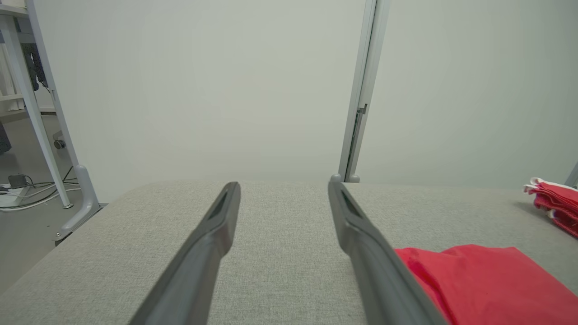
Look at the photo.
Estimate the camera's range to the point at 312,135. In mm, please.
~765 millimeters
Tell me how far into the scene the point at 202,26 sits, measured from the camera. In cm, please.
~62.6 centimeters
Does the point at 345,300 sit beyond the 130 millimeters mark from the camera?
Yes
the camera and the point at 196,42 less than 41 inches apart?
Yes
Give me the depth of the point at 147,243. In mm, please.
~294 millimeters
